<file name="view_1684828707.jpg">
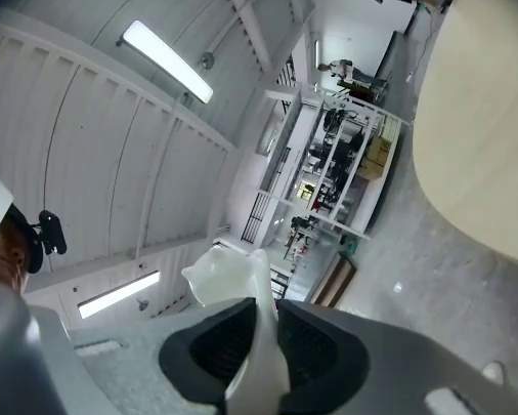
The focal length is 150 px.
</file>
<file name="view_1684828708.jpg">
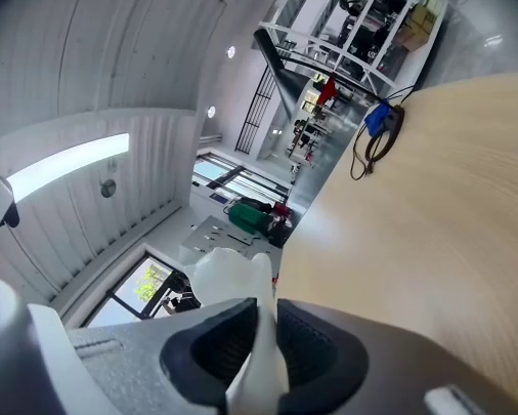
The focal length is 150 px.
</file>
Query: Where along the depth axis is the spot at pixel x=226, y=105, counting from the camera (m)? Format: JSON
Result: {"answer_m": 5.39}
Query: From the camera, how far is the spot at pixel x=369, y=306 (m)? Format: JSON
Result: {"answer_m": 0.23}
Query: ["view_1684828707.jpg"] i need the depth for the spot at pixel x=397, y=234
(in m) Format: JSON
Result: {"answer_m": 1.30}
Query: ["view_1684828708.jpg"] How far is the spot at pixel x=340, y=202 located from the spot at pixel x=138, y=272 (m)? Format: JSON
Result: {"answer_m": 2.95}
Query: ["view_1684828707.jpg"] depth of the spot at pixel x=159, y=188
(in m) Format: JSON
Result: {"answer_m": 1.93}
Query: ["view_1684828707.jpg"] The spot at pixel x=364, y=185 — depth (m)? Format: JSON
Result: {"answer_m": 2.50}
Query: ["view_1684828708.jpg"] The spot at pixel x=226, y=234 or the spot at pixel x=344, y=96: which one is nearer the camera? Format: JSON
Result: {"answer": "spot at pixel x=226, y=234"}
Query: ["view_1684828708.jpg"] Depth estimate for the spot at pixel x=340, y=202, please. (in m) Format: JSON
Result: {"answer_m": 0.59}
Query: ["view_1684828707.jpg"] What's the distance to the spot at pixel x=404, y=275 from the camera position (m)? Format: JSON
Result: {"answer_m": 0.94}
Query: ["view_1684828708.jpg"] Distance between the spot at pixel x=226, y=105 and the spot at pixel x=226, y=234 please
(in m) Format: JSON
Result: {"answer_m": 5.28}
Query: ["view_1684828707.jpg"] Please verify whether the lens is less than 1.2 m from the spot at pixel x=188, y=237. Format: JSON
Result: {"answer": false}
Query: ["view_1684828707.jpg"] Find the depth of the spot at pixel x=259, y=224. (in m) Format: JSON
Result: {"answer_m": 7.54}
